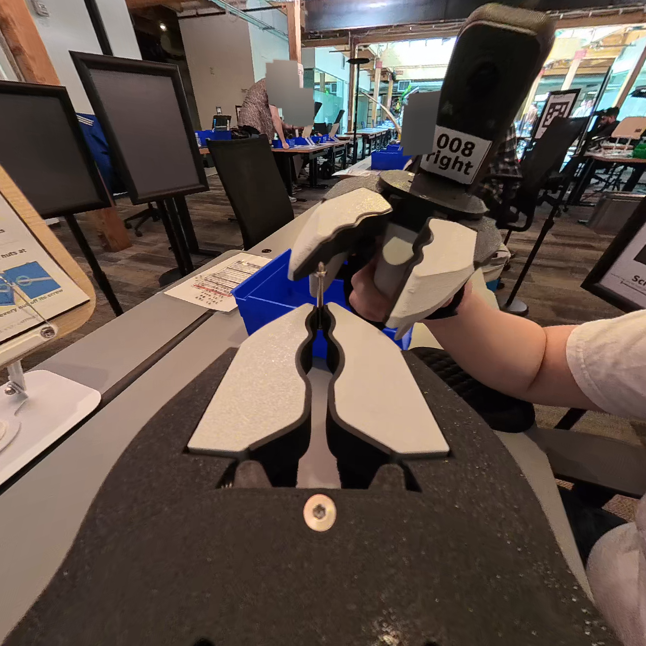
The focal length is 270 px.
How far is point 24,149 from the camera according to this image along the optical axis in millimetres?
713

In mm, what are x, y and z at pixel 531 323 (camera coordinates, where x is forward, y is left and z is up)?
(351, -270, -1)

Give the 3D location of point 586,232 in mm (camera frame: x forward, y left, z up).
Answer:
(3172, -3085, 1057)

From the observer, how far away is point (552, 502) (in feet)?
0.969

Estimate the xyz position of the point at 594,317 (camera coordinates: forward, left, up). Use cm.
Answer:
(180.8, -181.0, 3.7)

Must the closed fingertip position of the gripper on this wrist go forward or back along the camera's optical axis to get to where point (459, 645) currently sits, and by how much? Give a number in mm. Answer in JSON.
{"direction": "back", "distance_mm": 108}

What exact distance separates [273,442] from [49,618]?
4.1 cm

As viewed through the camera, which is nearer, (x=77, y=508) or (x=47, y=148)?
(x=77, y=508)

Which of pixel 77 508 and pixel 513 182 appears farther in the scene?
pixel 513 182

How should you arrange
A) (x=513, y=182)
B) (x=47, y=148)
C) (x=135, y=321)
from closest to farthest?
(x=135, y=321)
(x=47, y=148)
(x=513, y=182)

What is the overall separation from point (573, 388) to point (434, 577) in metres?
0.393

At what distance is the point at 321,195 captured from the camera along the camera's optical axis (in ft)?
15.321

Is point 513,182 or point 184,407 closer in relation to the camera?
point 184,407

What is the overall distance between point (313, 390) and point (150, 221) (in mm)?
4007

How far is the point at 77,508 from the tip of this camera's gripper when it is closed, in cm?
35.6

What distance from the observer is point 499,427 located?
361 millimetres

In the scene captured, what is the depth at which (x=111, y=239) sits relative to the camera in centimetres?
260.0

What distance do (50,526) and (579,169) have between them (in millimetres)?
5727

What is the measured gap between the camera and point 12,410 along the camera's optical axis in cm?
36.9

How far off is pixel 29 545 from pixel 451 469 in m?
0.409

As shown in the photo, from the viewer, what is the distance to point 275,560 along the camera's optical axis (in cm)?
4.3

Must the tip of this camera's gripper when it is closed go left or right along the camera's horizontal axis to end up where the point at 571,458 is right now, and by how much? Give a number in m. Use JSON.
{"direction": "right", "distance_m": 0.404}

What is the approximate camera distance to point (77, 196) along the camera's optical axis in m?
0.838

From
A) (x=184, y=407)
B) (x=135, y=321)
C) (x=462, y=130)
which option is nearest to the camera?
(x=184, y=407)

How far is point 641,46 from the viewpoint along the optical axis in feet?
14.418

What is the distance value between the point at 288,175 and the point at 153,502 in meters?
4.908

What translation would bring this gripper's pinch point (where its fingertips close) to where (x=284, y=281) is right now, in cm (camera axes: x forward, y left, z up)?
(45.6, 8.5, 8.4)
